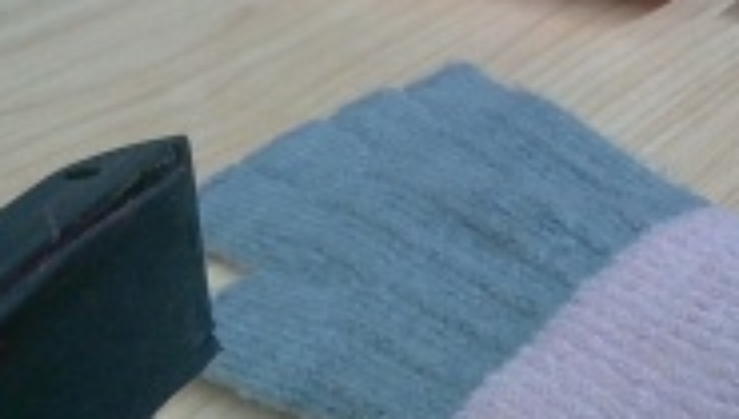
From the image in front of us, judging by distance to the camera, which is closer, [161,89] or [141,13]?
[161,89]

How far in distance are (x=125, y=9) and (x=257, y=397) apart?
21.4 centimetres

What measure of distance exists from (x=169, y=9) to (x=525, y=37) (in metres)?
0.139

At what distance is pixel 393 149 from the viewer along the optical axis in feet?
0.747

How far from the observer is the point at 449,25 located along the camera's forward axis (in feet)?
0.978

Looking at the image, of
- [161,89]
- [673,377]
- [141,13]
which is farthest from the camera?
[141,13]

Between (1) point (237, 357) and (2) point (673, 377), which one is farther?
(1) point (237, 357)

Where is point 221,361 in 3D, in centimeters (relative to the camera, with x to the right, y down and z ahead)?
(-2.8, 3.0, 18.4)

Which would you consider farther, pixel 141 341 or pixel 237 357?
pixel 237 357

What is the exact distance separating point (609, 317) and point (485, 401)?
0.027 meters

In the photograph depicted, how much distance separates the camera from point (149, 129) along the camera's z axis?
270 millimetres

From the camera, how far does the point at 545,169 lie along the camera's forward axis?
20.6cm

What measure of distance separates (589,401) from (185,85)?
7.39 inches

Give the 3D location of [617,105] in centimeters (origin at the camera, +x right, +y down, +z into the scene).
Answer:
(7.1, -3.0, 24.1)

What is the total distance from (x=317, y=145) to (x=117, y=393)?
15.6cm

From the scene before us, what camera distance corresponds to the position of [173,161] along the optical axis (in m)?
0.092

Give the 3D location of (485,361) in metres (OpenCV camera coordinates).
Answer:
(0.022, 0.028, 0.162)

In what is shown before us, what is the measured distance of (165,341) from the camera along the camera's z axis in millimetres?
91

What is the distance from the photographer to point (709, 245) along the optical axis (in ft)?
0.525

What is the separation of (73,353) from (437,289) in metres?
0.113

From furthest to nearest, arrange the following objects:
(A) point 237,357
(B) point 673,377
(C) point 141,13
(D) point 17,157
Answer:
(C) point 141,13 > (D) point 17,157 > (A) point 237,357 > (B) point 673,377

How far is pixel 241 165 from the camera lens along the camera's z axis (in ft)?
0.781

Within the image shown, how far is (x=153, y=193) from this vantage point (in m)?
0.088
